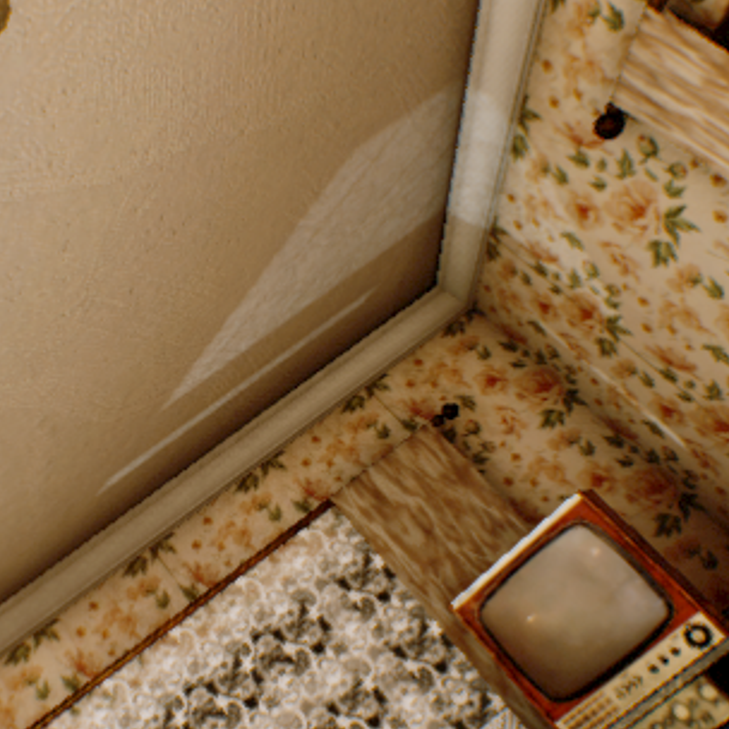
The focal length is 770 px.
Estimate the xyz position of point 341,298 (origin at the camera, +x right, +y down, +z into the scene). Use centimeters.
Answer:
(-15, -35, 427)

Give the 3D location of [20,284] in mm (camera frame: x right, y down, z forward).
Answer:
(-1191, -279, 2497)

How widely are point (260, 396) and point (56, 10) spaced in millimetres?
2736

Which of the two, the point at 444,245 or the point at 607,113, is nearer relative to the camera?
the point at 607,113

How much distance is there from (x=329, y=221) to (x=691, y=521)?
8.34 feet

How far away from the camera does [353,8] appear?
2.76 meters

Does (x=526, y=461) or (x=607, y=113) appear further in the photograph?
(x=526, y=461)

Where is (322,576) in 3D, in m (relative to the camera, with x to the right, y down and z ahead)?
(-0.26, 1.21, 4.33)

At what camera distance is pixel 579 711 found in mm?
2957

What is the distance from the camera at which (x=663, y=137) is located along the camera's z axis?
2.98 m

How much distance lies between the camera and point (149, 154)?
8.30ft

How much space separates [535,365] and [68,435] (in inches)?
111

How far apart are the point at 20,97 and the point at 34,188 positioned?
32 cm

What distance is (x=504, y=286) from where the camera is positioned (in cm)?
462

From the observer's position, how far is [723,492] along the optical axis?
13.8 feet

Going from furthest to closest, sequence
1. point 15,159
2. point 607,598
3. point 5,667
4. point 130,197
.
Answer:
1. point 5,667
2. point 607,598
3. point 130,197
4. point 15,159

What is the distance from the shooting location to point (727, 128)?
2751 millimetres

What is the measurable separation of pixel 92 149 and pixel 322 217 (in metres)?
1.38

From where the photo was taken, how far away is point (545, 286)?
14.1 feet

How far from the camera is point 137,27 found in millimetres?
2167

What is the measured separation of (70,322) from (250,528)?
1959 mm

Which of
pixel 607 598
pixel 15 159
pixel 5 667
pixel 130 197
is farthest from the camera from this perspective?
pixel 5 667

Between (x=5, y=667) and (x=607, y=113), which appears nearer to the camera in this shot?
(x=607, y=113)
